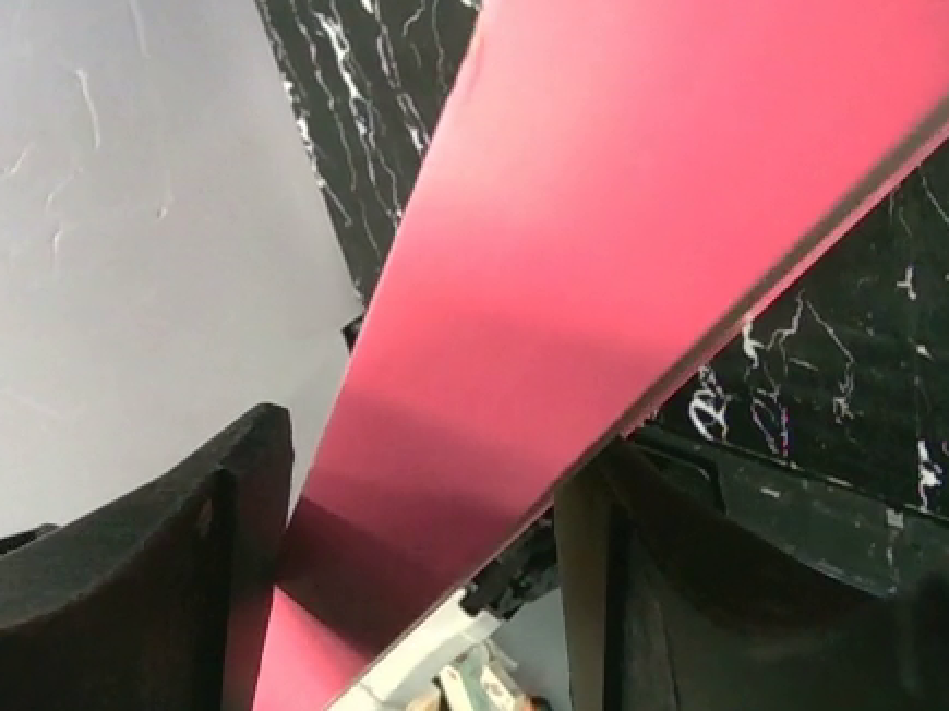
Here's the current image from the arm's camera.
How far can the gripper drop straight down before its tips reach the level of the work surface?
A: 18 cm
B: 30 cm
B: 30 cm
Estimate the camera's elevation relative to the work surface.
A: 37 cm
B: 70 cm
A: 37 cm
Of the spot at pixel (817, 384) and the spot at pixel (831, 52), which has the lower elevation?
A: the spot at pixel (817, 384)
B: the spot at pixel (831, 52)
A: the spot at pixel (817, 384)
